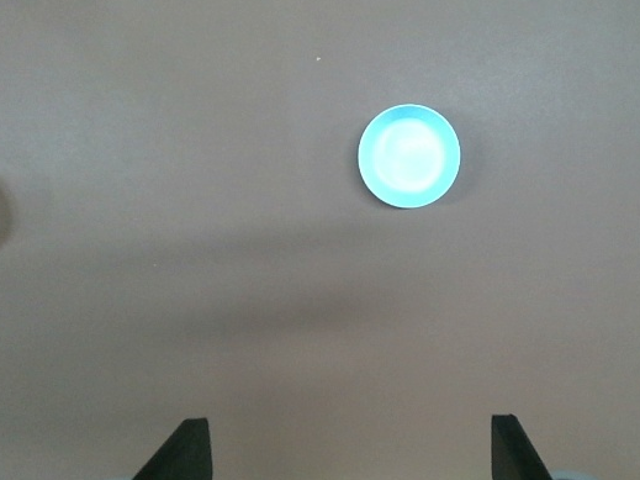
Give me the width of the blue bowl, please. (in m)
approximately 0.120 m

